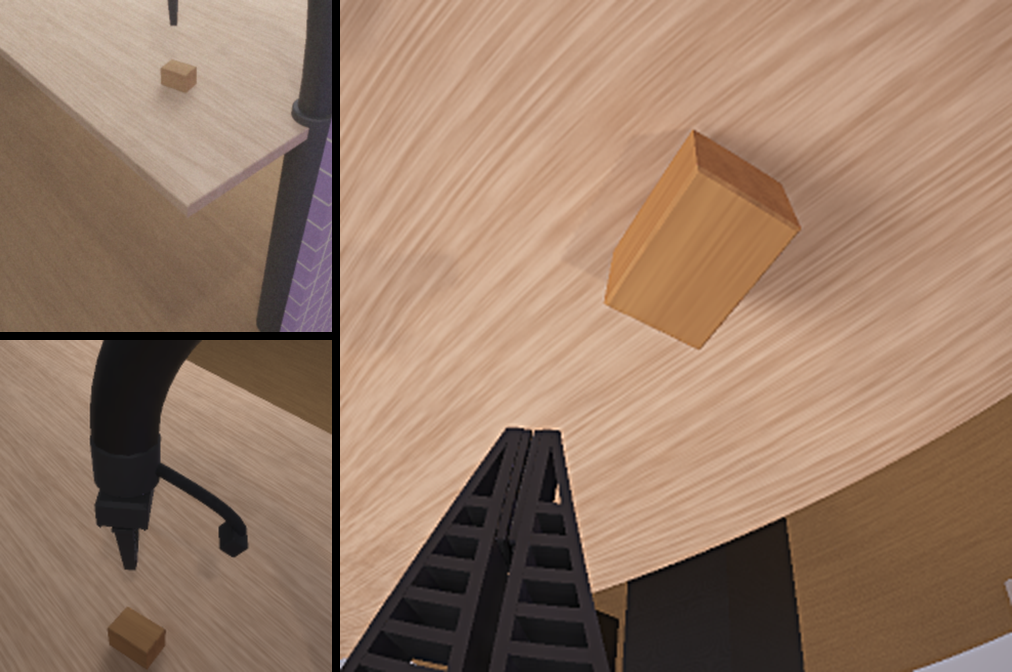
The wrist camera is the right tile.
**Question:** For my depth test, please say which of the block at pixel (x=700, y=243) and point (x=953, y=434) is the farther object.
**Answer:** point (x=953, y=434)

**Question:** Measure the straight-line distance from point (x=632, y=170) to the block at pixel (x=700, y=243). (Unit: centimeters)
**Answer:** 5.3 centimeters

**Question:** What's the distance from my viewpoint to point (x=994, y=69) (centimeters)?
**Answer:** 18.0 centimeters

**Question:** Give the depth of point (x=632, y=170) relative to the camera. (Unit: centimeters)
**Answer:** 21.5 centimeters

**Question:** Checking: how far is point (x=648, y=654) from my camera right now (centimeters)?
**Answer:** 119.4 centimeters

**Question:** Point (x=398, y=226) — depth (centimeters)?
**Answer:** 22.8 centimeters

